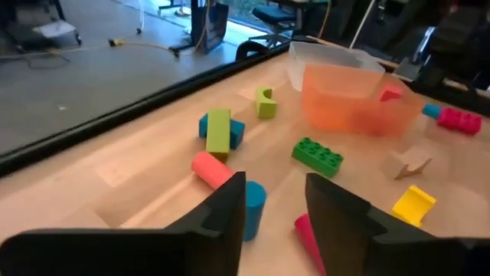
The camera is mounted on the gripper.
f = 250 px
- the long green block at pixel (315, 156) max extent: 0.064 m
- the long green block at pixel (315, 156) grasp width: 0.034 m
